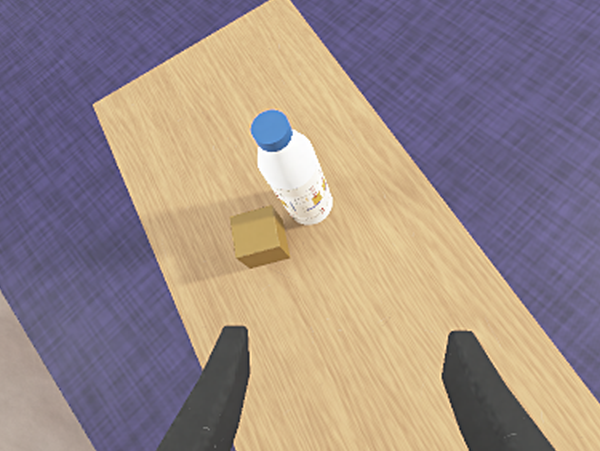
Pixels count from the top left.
By what amount is the point at column 453, row 50 deeper than the cube at column 260, row 237? Tell me briefly. Looks like 75 mm.
Tell me the distance between the camera and the bottle at column 292, row 168. Tell me briefly. Maybe 360 mm.
dist the bottle at column 292, row 168 to the cube at column 260, row 237? Tell me briefly. Approximately 96 mm.
What's the z-distance of the point at column 504, row 74 from the camera? Tell me briefly. 479 mm from the camera.
Which is the closer of the two, the point at column 229, row 87 or the point at column 384, row 320? Answer in a sentence. It looks like the point at column 384, row 320 is nearer.
distance from camera to the point at column 352, row 139? Tell me briefly. 492 mm, roughly.
depth of the point at column 165, row 21
Tell me briefly. 620 mm, roughly.
